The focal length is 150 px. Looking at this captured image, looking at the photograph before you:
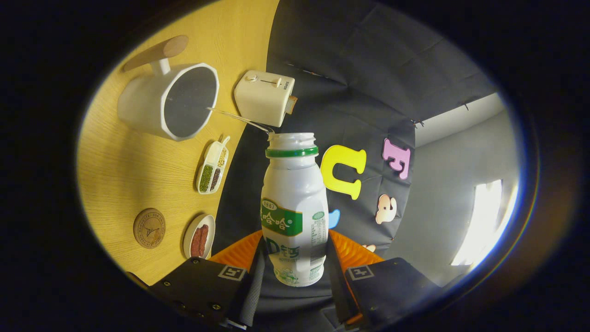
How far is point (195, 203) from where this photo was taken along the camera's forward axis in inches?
16.02

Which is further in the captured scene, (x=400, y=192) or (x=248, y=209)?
(x=400, y=192)

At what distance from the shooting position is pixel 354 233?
0.91 m

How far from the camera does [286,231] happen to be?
10.2 cm

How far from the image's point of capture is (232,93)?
0.46 metres

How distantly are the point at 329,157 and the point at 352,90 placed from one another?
0.82 meters

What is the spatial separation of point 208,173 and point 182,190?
0.14 meters

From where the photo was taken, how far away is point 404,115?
1.28m

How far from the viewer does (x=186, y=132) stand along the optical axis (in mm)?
135

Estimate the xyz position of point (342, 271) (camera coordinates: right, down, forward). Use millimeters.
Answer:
(28, 73, 73)

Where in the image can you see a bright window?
(483, 221)

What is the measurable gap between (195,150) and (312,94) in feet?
3.25

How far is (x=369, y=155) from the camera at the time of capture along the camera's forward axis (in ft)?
3.45

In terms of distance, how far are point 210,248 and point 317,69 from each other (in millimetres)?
1494

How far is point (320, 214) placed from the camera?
109 mm

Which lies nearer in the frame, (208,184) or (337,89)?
(208,184)

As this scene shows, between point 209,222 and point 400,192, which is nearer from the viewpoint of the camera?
point 209,222

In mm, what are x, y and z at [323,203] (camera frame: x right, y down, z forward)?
(19, 27, 111)

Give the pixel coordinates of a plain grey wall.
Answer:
(442, 184)
